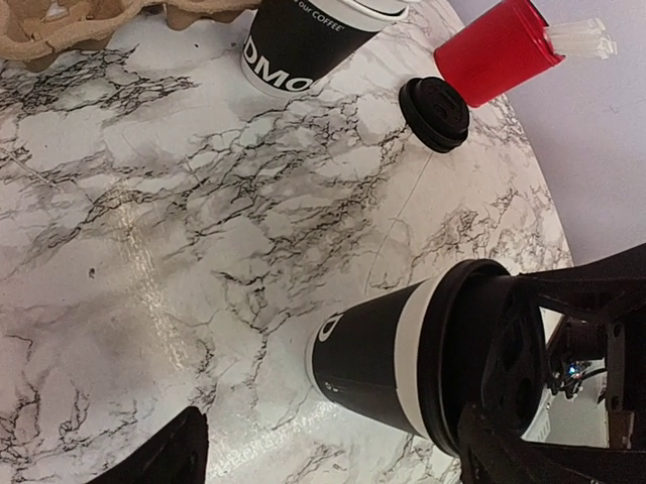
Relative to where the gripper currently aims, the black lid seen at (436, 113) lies 10.5 cm right and 8.0 cm up.
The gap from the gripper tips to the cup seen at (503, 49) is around 43.0 cm.
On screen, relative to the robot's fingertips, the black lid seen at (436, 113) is higher.
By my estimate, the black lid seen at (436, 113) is 30.9 cm from the camera.
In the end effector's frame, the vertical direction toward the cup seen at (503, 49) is up.
